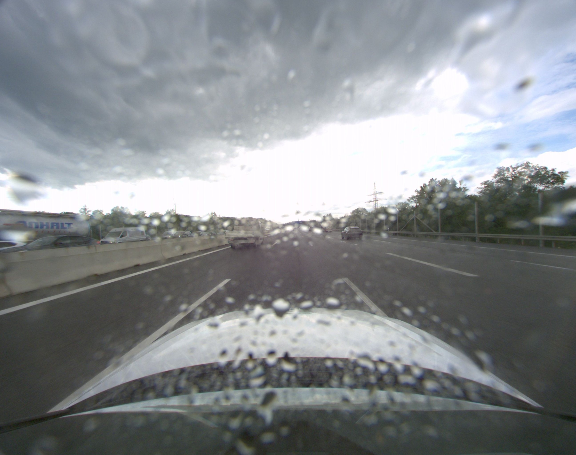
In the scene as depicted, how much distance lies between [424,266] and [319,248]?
8229 millimetres

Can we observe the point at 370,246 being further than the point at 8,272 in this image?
Yes

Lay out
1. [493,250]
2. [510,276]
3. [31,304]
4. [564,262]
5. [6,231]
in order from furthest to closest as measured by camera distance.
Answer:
[6,231] → [493,250] → [564,262] → [510,276] → [31,304]

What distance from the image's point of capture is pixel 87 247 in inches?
465

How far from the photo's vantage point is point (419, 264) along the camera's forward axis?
27.9 feet

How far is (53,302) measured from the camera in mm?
4882

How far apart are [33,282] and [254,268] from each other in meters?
6.00

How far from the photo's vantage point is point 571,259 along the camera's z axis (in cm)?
924

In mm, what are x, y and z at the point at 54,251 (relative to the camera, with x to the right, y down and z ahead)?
(-11198, 1167, 10174)

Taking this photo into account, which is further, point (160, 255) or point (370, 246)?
point (370, 246)

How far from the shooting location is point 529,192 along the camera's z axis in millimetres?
37377

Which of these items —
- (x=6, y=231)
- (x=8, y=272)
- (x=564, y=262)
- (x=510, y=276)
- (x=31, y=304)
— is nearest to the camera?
(x=31, y=304)

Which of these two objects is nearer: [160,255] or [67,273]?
[67,273]

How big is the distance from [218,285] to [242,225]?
1100 centimetres

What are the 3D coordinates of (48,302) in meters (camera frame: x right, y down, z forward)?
(-5.41, 1.68, 4.78)

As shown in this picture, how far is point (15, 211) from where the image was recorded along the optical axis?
654 inches

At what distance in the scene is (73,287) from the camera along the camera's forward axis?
18.6ft

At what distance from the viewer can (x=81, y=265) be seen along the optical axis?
699cm

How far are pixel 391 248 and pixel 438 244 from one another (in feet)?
20.9

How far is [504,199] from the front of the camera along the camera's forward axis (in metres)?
39.3

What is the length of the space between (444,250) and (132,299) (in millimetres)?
15674

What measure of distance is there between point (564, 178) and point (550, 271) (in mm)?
47577

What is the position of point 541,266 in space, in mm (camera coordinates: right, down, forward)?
(8858, 1431, 7660)
